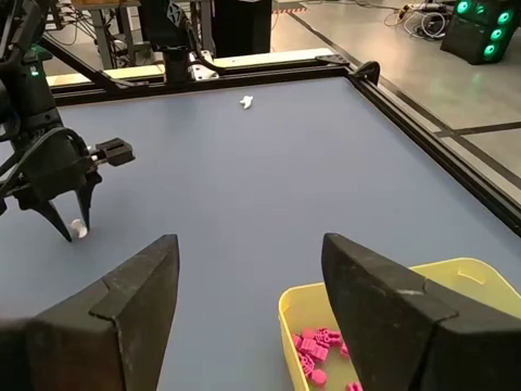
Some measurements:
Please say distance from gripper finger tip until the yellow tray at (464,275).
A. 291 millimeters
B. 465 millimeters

A.

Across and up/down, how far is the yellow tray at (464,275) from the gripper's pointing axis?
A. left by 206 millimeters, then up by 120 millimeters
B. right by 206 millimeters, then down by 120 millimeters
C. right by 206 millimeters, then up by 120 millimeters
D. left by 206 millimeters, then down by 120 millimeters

B.

